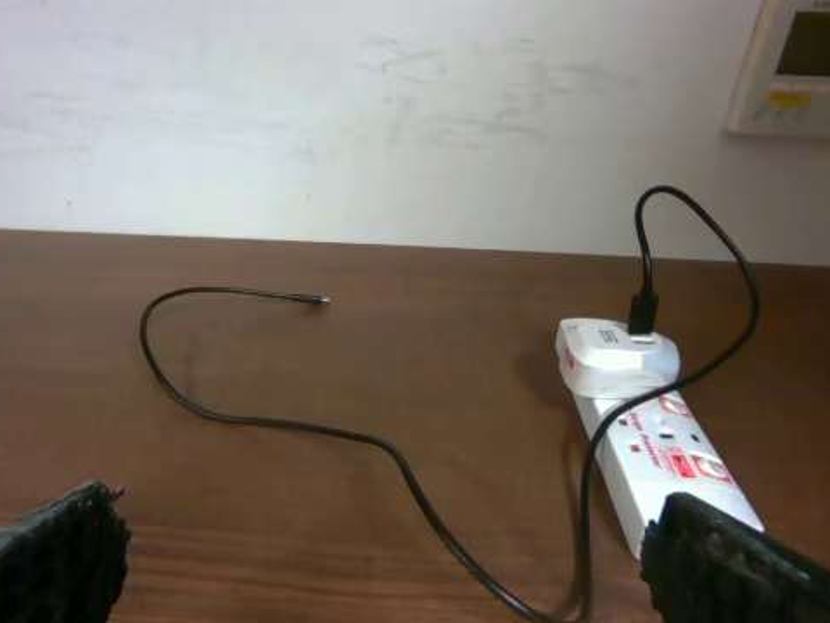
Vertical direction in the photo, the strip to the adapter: up.
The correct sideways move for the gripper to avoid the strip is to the left.
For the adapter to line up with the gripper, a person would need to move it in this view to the left.
